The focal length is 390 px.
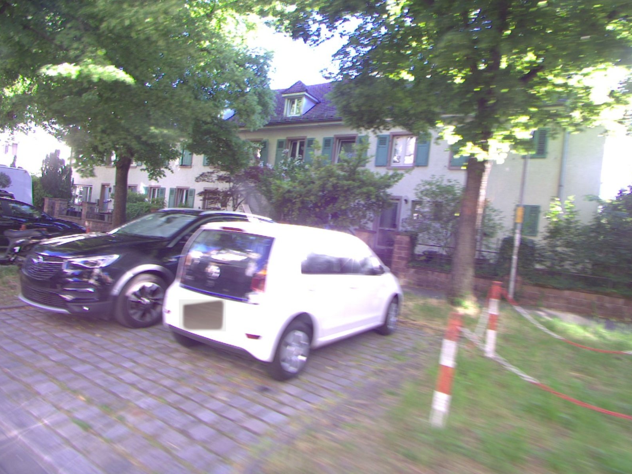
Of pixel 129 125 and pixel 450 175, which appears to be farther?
pixel 450 175

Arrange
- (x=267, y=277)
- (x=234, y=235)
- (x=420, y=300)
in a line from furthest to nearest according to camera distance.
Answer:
(x=420, y=300) → (x=234, y=235) → (x=267, y=277)

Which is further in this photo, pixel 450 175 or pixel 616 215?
pixel 450 175

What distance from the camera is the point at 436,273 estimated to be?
11564 mm

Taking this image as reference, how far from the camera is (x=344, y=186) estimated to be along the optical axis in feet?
42.3

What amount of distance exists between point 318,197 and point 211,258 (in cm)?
896

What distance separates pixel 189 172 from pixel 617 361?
23707 mm

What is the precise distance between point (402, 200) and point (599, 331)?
10.3 metres

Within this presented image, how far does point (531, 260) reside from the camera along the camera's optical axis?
1013 centimetres

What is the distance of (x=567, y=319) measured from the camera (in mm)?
8447

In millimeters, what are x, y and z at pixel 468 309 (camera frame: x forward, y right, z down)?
(7555, 3036, 1394)

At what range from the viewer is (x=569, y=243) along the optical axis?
11178 millimetres

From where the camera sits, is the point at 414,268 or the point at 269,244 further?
the point at 414,268

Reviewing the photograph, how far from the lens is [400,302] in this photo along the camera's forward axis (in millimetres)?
6011

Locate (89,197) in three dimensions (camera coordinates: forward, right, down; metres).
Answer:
(31.96, -17.77, -2.97)

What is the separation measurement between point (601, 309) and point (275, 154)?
16038mm

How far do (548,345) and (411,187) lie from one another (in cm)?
1154

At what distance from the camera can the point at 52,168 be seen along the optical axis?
87.6ft

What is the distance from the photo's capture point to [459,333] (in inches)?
243

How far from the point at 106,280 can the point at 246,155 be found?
1313cm

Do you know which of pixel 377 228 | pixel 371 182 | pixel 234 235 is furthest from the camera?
pixel 377 228

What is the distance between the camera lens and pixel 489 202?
14560mm

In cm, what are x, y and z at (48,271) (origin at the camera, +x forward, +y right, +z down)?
(497, -326, 42)
